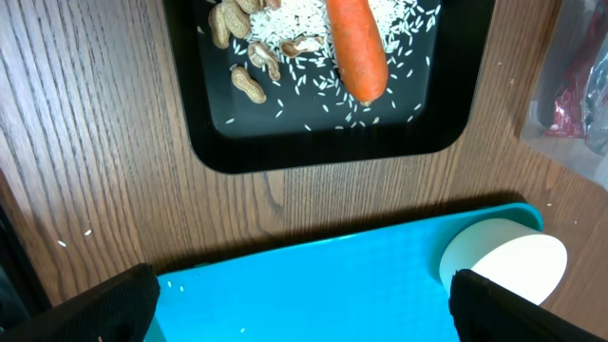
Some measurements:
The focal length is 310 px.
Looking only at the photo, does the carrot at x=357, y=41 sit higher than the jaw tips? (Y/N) Y
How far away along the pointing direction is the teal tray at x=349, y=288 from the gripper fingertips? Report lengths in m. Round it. 0.17
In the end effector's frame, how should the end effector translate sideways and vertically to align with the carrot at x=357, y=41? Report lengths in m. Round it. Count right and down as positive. [0.03, -0.06]
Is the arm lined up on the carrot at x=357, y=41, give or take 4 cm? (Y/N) N
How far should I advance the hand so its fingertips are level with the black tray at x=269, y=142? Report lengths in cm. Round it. 14
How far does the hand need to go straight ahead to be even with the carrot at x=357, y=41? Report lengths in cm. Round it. 13
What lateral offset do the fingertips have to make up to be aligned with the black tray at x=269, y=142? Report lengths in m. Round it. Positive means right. -0.03
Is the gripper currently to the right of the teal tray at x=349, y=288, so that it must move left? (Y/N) N
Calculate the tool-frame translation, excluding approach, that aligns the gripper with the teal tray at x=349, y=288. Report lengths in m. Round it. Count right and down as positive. [0.05, 0.18]
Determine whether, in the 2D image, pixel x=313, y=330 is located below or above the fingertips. below
